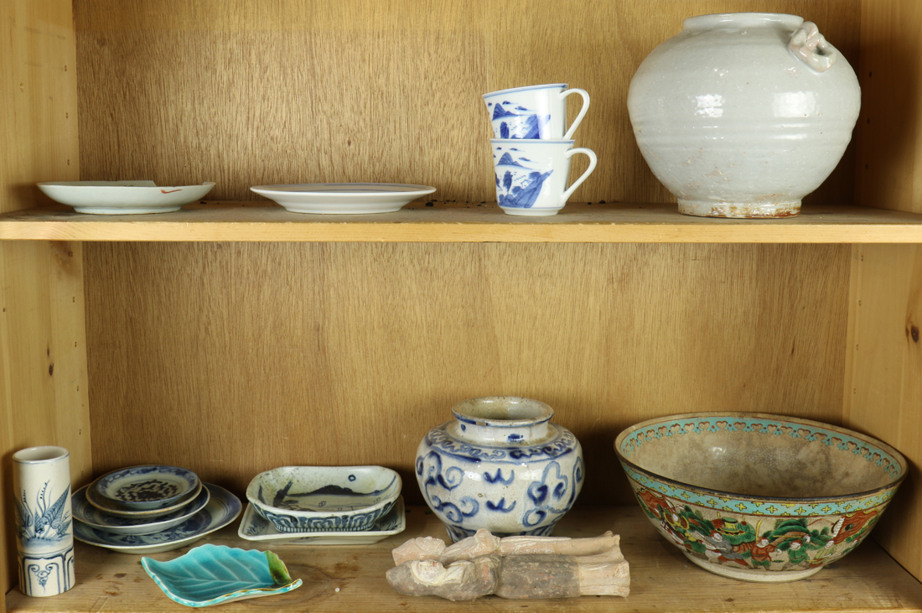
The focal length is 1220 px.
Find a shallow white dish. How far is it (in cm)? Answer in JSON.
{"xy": [344, 196], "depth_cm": 120.7}
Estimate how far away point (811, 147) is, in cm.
119.2
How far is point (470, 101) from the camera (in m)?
1.401
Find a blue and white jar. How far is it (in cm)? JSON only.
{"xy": [499, 468], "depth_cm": 128.9}
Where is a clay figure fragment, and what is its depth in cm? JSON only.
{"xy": [510, 568], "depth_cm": 123.8}
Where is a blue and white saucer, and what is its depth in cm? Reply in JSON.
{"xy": [169, 537], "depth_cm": 133.5}
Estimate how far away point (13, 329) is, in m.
1.251
